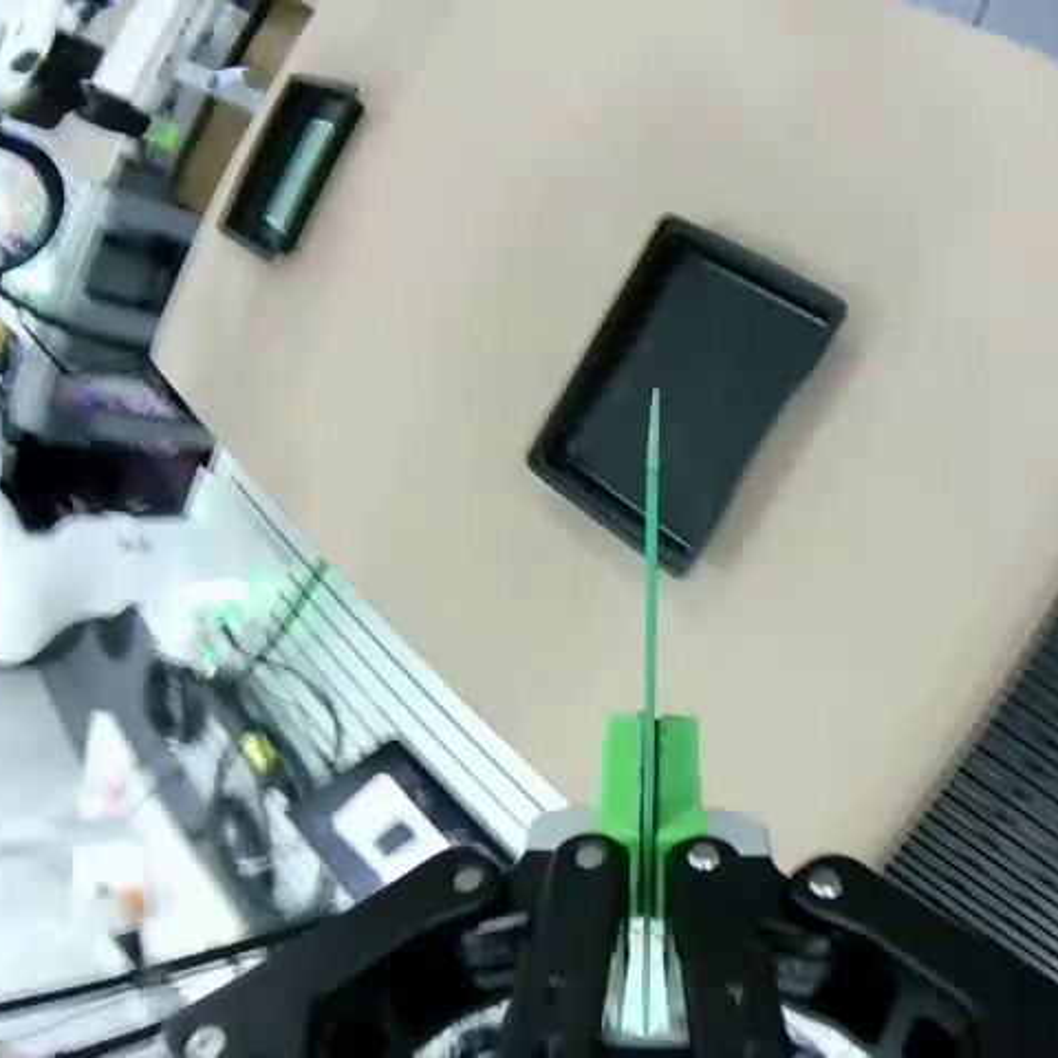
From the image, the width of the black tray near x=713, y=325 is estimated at 124 mm.
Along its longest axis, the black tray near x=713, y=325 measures 191 mm.
